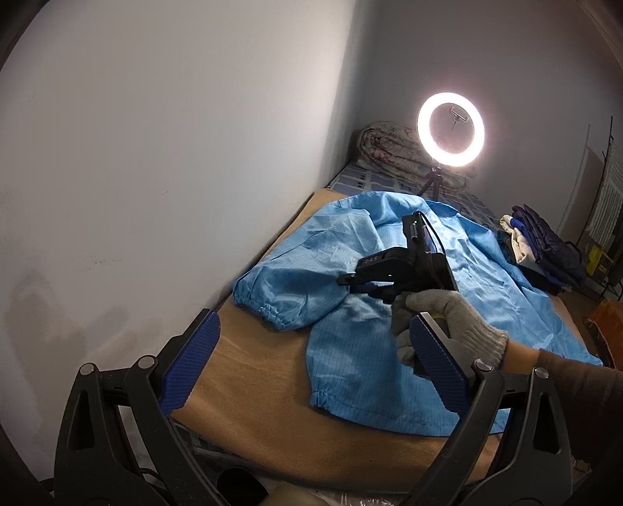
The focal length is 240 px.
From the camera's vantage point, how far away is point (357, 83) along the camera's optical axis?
98.0 centimetres

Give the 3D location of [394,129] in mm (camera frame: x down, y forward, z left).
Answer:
(-683, 1221, -480)

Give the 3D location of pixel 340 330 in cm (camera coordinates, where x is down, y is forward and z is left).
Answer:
(12.2, 33.5, -4.3)

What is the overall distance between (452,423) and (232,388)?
0.28 metres

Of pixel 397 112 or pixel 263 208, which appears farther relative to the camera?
pixel 397 112

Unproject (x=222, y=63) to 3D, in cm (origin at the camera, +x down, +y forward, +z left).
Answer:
(-19.6, 18.7, 9.5)

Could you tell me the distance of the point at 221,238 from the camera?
0.33 meters

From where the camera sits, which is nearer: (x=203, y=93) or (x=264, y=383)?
(x=203, y=93)

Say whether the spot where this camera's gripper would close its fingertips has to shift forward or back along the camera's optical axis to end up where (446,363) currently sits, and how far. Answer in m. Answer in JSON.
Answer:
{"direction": "back", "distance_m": 0.056}

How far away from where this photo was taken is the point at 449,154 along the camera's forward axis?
72.7 cm

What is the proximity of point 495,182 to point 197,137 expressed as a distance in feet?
6.88

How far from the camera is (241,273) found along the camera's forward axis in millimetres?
432

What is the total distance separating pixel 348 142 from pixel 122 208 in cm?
134.4

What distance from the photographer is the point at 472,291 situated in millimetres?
461

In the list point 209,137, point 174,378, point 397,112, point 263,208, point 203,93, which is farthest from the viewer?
point 397,112

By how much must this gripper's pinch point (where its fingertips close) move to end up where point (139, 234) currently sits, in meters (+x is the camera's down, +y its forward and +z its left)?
(-0.047, 0.047, 0.155)

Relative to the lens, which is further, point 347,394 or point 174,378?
point 347,394

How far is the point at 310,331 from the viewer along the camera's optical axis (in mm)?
335

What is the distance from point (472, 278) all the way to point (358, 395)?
0.46 meters

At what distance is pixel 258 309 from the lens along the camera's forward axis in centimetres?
33.7

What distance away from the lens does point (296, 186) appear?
24.20 inches

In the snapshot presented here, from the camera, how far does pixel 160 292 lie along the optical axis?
0.23 meters

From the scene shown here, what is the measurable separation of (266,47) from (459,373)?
0.39 meters

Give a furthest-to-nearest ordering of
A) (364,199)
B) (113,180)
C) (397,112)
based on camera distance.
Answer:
(397,112), (364,199), (113,180)

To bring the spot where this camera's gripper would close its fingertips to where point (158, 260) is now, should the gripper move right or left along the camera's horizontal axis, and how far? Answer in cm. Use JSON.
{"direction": "left", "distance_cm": 15.7}

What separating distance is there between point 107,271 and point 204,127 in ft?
0.56

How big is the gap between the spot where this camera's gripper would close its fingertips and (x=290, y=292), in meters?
0.26
